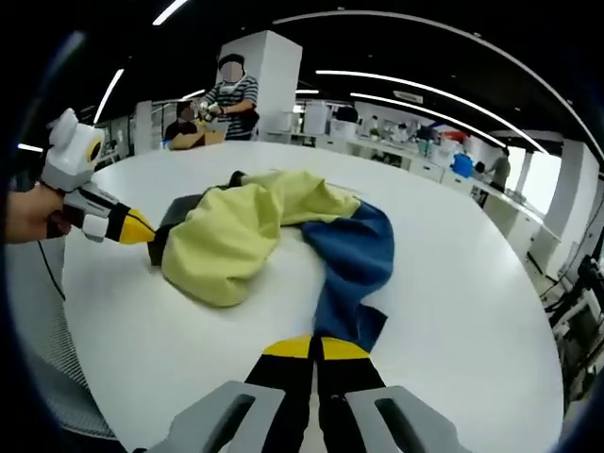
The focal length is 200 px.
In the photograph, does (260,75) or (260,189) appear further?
(260,75)

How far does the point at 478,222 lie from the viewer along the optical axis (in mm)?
449

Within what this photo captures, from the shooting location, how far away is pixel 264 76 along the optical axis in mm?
2124

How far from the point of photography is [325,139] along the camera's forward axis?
2.260m

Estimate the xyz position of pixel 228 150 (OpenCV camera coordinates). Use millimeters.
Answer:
(-397, -442, 830)

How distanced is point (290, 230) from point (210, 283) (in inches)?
5.42

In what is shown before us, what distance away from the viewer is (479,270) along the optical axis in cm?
24.1

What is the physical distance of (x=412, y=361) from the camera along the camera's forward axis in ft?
0.399

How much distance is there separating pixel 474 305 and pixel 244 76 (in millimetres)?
1960

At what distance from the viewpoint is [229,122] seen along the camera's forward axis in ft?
4.316

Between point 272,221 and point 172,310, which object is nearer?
point 172,310

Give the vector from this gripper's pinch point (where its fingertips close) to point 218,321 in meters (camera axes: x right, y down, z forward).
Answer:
(-0.087, 0.009, 0.013)

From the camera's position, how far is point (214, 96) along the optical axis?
1240 millimetres

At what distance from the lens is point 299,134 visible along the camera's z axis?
239.5cm

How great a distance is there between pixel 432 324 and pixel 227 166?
0.652 m

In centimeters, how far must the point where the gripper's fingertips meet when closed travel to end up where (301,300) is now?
4.9

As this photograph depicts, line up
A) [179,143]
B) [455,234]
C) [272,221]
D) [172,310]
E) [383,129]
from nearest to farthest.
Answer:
[172,310], [272,221], [455,234], [179,143], [383,129]

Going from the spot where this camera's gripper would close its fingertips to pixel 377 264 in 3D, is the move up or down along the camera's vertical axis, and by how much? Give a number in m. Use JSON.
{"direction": "up", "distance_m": 0.032}

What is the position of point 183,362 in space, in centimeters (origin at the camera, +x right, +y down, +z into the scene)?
(-9.4, 8.9, 10.5)

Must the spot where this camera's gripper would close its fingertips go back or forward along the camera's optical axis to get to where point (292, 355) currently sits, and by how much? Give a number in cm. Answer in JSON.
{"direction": "back", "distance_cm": 4.3}

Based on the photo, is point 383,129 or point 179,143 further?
point 383,129

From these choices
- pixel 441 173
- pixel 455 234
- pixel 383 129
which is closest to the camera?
pixel 455 234

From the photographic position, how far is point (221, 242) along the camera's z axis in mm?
169

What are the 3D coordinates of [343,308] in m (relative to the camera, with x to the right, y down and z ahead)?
(0.024, 0.050, 0.144)

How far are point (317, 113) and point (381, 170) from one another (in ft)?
6.502

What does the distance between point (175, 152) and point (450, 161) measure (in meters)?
2.523

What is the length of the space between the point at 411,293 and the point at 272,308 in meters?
0.145
